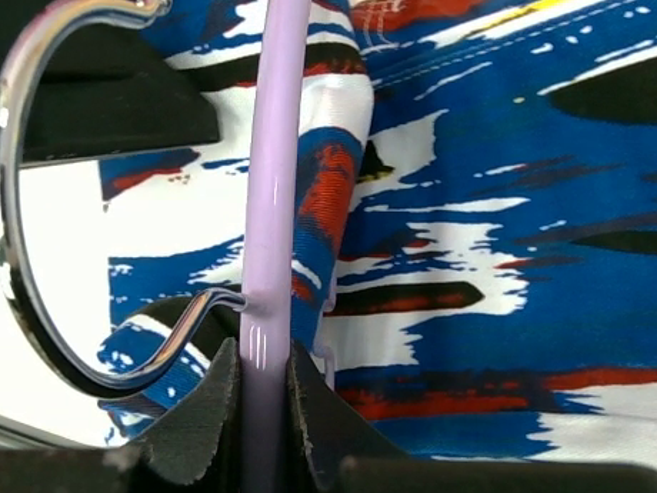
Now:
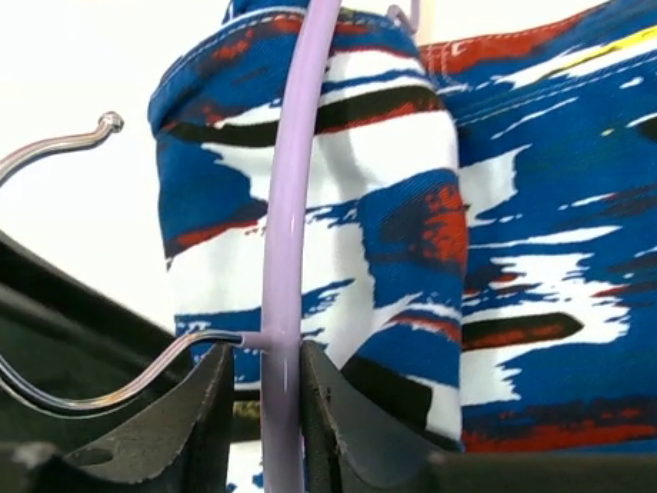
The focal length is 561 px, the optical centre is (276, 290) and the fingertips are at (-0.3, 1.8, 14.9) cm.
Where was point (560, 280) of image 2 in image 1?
[468, 249]
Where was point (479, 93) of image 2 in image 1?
[403, 52]
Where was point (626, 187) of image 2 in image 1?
[536, 158]
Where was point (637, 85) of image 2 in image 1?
[548, 51]
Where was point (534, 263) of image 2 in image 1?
[447, 231]
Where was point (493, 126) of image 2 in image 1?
[415, 87]
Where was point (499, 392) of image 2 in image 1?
[400, 356]
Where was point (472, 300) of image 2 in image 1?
[385, 264]
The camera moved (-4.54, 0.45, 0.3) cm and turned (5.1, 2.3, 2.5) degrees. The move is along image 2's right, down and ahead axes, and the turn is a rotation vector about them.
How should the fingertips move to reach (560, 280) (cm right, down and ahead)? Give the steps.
In image 1: (468, 249)
Lens distortion: small
Without the rotation = (468, 249) rotated by (-5.1, -2.3, -2.5) degrees = (442, 291)
Parallax in x = 442 − 560 = -118 px
Pixels from centre = 442 − 276 = 166 px
Depth = (focal length × move right − pixels from centre × move ahead) / parallax = (561 × (-4.54) − 166 × 0.3) / (-118) = (-2546.94 − 49.8) / (-118) = -2596.74 / (-118) = 22.0 cm
Right of the camera = (x − centre x) × depth / focal length = (560 − 276) × 22.0 / 561 = 11.1 cm
Down from the camera = (y − centre y) × depth / focal length = (280 − 290) × 22.0 / 561 = -0.4 cm
Offset = (right, down, depth) − fingertips = (11.1, -0.4, 22.0) − (-0.3, 1.8, 14.9) = (11.4, -2.2, 7.1) cm
Between the fingers? no
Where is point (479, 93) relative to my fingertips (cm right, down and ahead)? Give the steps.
In image 1: (403, 52)
Lens distortion: small
Without the rotation = (403, 52) rotated by (-5.1, -2.3, -2.5) degrees = (367, 106)
Parallax in x = 367 − 479 = -112 px
Pixels from centre = 367 − 276 = 91 px
Depth = (focal length × move right − pixels from centre × move ahead) / parallax = (561 × (-4.54) − 91 × 0.3) / (-112) = (-2546.94 − 27.3) / (-112) = -2574.24 / (-112) = 23.0 cm
Right of the camera = (x − centre x) × depth / focal length = (479 − 276) × 23.0 / 561 = 8.3 cm
Down from the camera = (y − centre y) × depth / focal length = (93 − 290) × 23.0 / 561 = -8.1 cm
Offset = (right, down, depth) − fingertips = (8.3, -8.1, 23.0) − (-0.3, 1.8, 14.9) = (8.6, -9.9, 8.1) cm
Between the fingers? no
